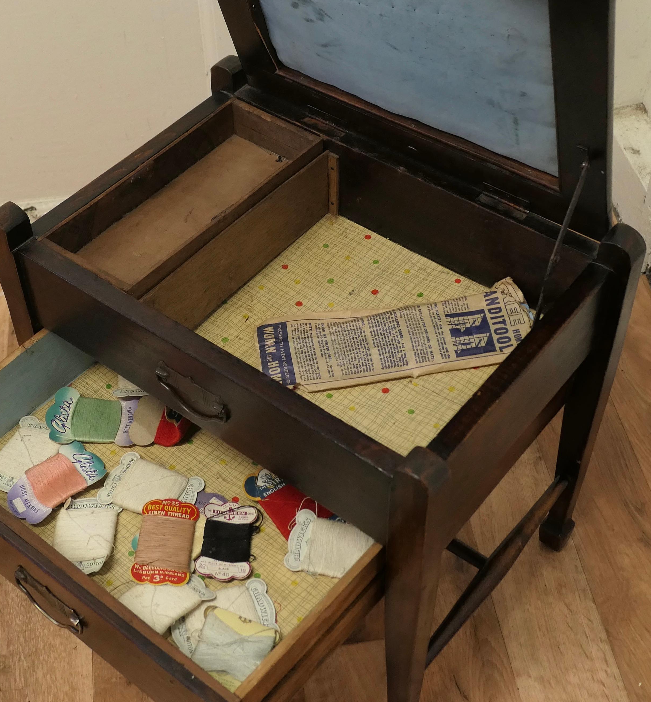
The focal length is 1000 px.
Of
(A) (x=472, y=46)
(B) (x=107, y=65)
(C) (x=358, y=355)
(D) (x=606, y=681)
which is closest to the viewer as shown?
(A) (x=472, y=46)

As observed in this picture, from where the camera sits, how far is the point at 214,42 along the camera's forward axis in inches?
73.3

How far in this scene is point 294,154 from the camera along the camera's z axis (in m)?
1.33

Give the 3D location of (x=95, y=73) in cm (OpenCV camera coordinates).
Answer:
(-44, -53, 189)

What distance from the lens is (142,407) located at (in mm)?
1284

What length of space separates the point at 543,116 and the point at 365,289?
36 cm

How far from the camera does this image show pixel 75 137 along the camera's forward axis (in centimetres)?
199

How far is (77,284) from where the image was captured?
113cm

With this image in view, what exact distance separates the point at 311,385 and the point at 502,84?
41 cm

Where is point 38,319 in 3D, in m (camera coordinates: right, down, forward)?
(-0.36, -0.04, 1.26)

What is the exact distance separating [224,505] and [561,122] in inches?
22.9

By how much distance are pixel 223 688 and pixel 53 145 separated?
53.1 inches

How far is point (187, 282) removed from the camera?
1207mm

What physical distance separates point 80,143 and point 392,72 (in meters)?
1.04

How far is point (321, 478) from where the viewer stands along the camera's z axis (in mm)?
1049

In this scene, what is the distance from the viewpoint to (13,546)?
1065 mm

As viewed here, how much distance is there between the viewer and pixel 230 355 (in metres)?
1.05

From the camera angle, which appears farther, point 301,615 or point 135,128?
point 135,128

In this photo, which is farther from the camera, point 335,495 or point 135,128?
point 135,128

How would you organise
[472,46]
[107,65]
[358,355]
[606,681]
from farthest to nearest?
1. [107,65]
2. [606,681]
3. [358,355]
4. [472,46]

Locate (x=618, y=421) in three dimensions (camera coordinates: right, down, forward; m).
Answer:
(0.52, 0.13, 1.80)

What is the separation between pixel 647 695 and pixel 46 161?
4.83 feet

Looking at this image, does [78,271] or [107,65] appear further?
[107,65]
